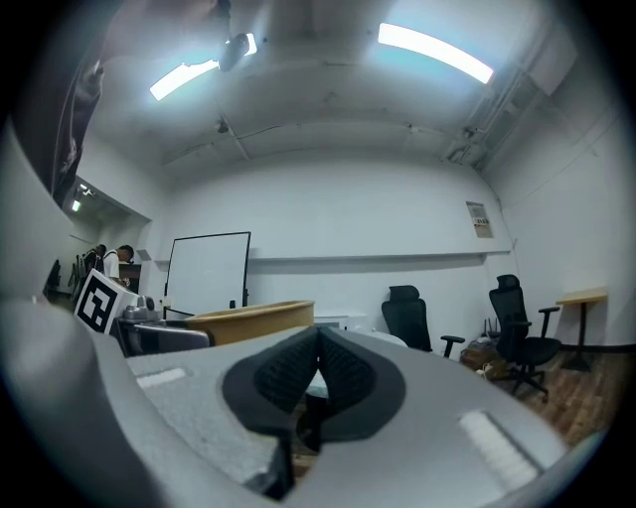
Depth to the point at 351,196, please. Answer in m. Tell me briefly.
Measured from the camera, the point at 351,196 is 1.69 m away.

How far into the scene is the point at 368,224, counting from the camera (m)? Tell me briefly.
The z-distance from the camera to the point at 368,224 is 1.58 m.

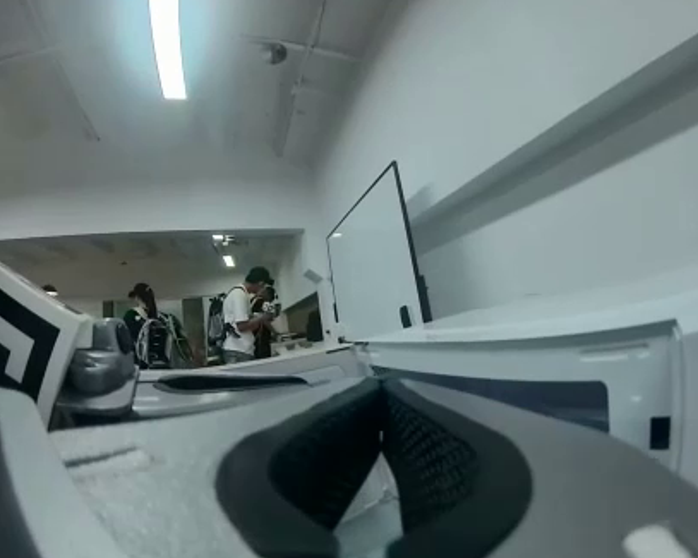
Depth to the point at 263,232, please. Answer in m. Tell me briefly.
Measured from the camera, the point at 263,232 is 3.07 m away.

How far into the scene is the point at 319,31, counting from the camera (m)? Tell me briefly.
The z-distance from the camera to the point at 319,31 is 1.50 m.

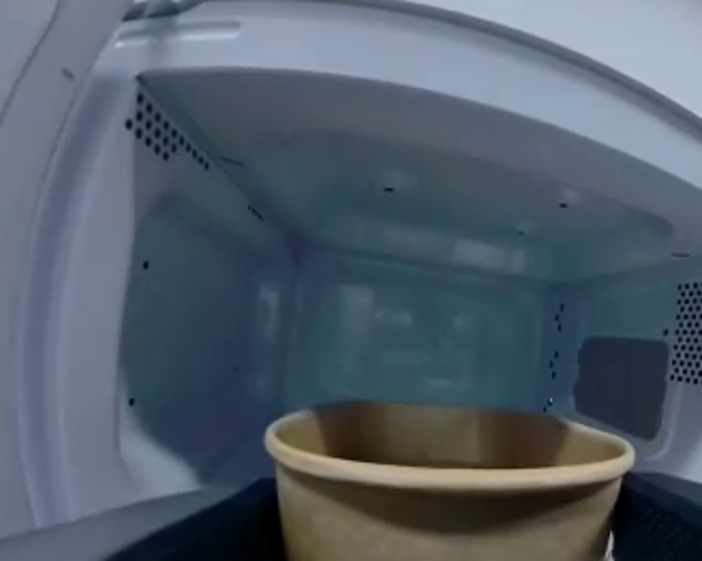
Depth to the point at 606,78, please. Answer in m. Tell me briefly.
Measured from the camera, the point at 606,78 is 0.08 m away.

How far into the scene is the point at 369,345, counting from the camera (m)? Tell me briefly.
The z-distance from the camera to the point at 369,345 is 0.36 m.

